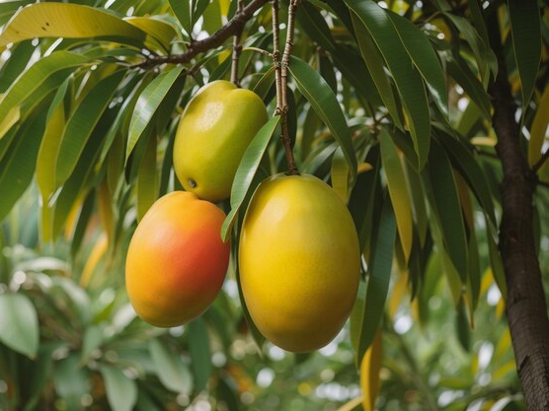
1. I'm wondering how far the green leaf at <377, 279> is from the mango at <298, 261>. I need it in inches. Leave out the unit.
9.1
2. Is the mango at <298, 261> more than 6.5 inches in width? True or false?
False.
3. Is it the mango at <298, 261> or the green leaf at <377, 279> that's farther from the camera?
green leaf
